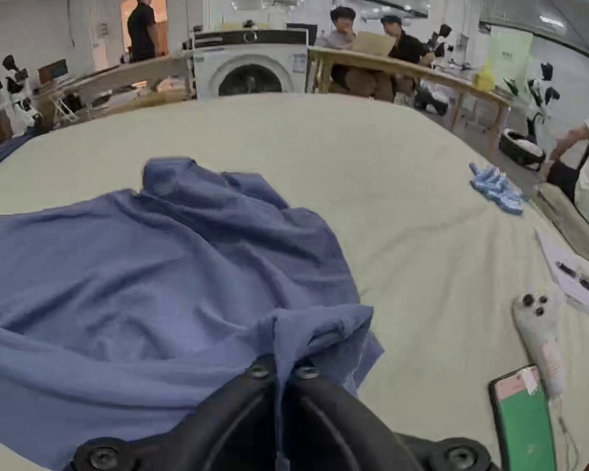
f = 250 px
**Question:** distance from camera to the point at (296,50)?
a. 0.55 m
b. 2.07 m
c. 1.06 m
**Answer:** c.

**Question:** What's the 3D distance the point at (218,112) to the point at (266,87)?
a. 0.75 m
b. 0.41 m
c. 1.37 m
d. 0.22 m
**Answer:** a.

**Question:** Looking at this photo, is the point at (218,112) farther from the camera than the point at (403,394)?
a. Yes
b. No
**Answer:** a.

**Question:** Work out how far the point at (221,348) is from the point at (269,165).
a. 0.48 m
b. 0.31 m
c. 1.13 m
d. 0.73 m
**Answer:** b.

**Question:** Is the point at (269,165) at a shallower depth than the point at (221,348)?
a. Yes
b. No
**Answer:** b.

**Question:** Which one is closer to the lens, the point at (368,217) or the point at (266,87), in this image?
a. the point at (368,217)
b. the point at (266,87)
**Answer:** a.

